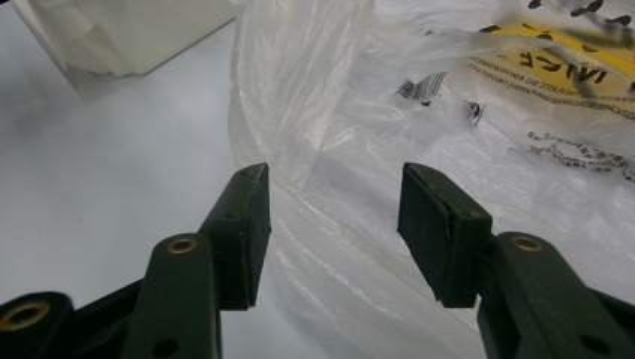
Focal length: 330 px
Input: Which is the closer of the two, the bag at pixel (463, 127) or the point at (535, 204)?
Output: Going with the point at (535, 204).
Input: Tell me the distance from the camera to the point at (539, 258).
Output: 0.063 meters or so.
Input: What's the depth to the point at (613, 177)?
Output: Somewhere near 0.175 meters.
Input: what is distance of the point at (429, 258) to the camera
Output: Depth: 0.084 meters.
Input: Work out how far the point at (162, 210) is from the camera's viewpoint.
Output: Somewhere near 0.207 meters.
